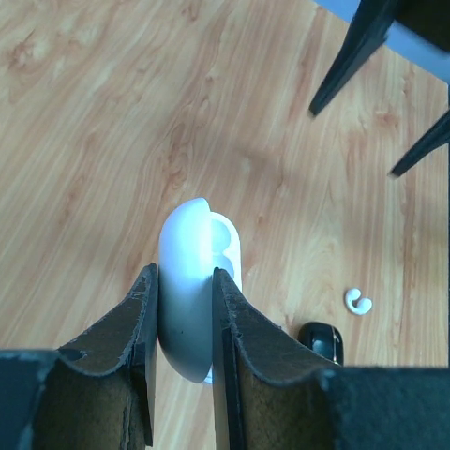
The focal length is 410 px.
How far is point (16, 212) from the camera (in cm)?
34.6
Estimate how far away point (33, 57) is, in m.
0.410
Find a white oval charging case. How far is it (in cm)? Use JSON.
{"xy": [200, 238], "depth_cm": 13.8}
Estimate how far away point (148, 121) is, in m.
0.430
